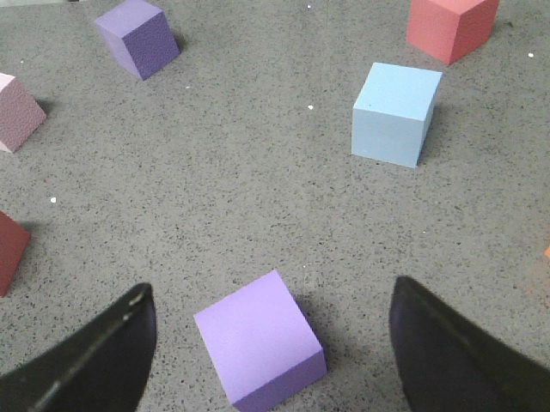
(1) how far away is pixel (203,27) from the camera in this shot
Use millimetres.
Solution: ~558mm.
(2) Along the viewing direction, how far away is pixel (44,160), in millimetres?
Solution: ~459mm.
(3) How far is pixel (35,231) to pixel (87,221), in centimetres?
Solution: ~5.1cm.
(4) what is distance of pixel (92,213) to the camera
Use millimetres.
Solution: ~408mm.
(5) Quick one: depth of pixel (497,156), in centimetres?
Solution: ~37.9cm.
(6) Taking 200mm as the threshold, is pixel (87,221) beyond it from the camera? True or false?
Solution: True.
